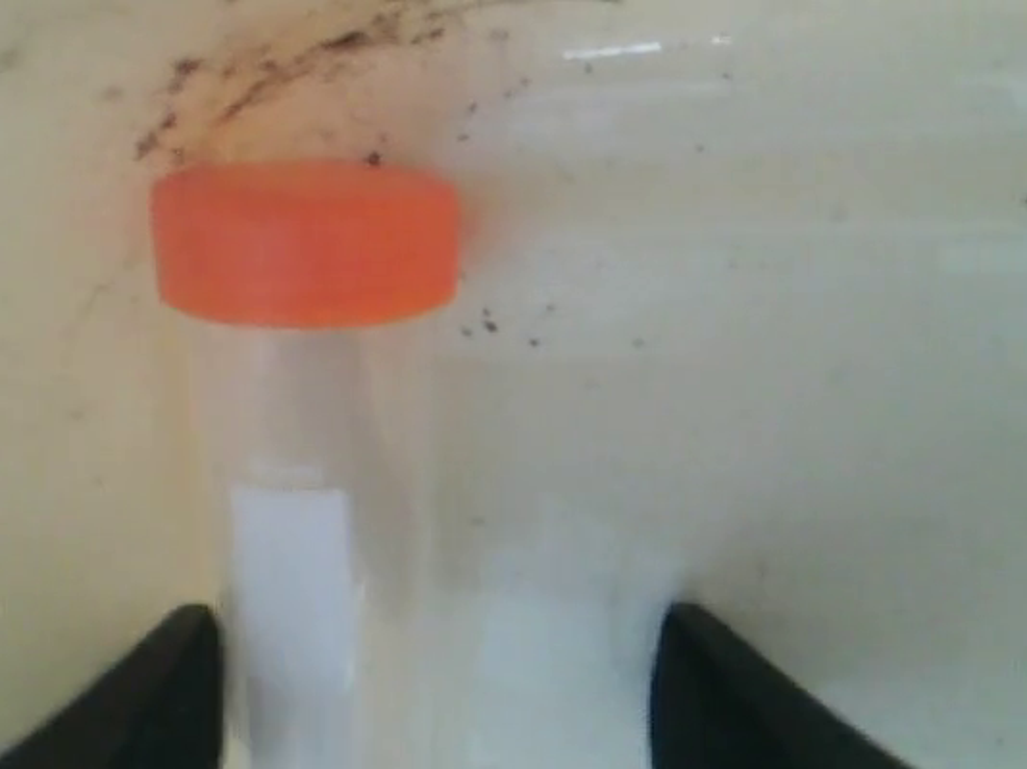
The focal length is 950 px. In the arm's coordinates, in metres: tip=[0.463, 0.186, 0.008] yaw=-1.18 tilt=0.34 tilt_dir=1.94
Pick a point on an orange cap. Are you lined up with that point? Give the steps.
Orange cap: at (310, 245)
Going straight down, the gripper lands at: (474, 628)
Error right in the picture ≈ -0.008 m
Error up in the picture ≈ 0.056 m
Picture right, in the arm's axes = (cos(yaw), sin(yaw)) = (cos(-1.18), sin(-1.18)) = (0.381, -0.925)
Picture up, in the arm's axes = (-sin(yaw), cos(yaw)) = (0.925, 0.381)
Move = error right × picture right + error up × picture up = -0.008 × (0.381, -0.925) + 0.056 × (0.925, 0.381) = (0.049, 0.029) m
Target = tip + move = (0.463, 0.186) + (0.049, 0.029) = (0.512, 0.215) m
Length of the move = √(0.049² + 0.029²) = 0.057 m
Lined up (within 0.02 m)? 0.057 ≥ 0.02, so no
